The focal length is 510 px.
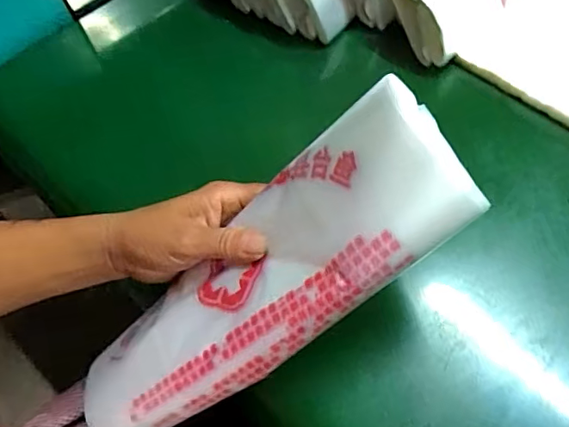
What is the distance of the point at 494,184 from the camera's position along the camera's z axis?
1.463 ft

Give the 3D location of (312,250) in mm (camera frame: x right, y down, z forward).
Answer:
(17, 23, 300)

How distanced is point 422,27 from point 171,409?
402 millimetres

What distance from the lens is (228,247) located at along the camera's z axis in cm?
32.9

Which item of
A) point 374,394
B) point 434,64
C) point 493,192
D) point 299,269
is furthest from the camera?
point 434,64

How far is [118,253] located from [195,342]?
0.078 meters

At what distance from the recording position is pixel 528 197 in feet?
1.424

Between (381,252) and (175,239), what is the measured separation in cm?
13.6

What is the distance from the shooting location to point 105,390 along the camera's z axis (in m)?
0.365

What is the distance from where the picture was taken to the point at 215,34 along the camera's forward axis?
0.601 metres

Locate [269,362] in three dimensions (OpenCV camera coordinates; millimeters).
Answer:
(-8, 91, 313)

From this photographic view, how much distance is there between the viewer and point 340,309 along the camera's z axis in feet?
0.957

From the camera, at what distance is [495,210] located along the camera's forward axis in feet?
1.426

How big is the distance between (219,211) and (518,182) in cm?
27.4

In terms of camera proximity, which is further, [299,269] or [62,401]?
[62,401]

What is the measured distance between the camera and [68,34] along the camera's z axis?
61.5 cm

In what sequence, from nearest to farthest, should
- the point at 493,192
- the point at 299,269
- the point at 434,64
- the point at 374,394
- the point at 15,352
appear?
the point at 299,269 < the point at 374,394 < the point at 493,192 < the point at 434,64 < the point at 15,352

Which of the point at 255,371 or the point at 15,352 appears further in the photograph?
the point at 15,352

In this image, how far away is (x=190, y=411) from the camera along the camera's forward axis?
1.116 ft

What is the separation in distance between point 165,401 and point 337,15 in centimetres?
41.1

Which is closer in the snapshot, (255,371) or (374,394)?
(255,371)

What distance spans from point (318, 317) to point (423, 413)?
139 mm

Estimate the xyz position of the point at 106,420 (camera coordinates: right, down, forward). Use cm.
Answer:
(-11.6, 13.9, 35.6)
